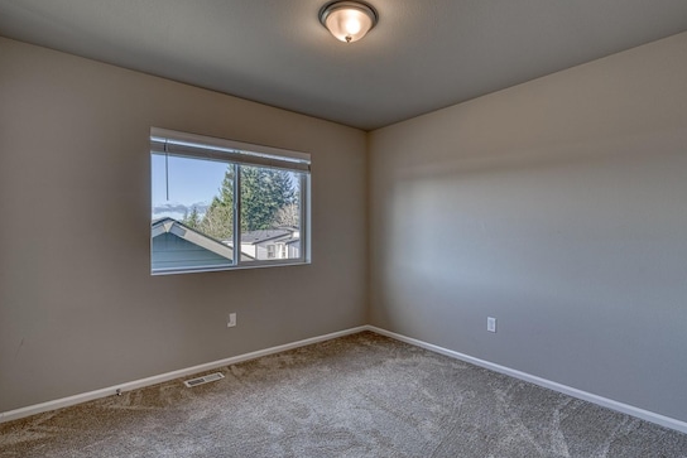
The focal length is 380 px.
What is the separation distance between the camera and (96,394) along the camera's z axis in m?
2.64

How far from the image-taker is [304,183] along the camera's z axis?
3.92 m

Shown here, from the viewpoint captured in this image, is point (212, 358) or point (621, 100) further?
point (212, 358)

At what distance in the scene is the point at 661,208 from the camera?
2.33m

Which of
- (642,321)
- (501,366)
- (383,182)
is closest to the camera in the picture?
(642,321)

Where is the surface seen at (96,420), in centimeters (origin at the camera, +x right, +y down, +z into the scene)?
(-155, 121, 235)

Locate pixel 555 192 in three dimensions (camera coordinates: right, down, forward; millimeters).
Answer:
(1601, -277, 2834)

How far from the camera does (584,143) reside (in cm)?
266

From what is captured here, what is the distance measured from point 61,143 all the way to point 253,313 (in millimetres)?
1959

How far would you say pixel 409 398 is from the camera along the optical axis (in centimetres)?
270

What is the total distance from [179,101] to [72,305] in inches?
67.2

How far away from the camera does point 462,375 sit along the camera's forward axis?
308 centimetres

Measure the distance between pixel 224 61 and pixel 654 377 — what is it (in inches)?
139

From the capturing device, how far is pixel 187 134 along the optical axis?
121 inches

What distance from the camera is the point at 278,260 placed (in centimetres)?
374

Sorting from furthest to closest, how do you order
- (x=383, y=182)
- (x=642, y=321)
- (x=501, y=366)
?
(x=383, y=182)
(x=501, y=366)
(x=642, y=321)

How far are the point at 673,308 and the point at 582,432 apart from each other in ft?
3.09

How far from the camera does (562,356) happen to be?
2.77 metres

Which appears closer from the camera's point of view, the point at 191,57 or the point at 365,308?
the point at 191,57

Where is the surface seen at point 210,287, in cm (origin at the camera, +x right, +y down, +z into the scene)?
(-114, 50, 321)

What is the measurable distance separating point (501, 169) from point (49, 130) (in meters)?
3.34

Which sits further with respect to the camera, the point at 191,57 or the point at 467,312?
the point at 467,312

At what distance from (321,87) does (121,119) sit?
153 cm
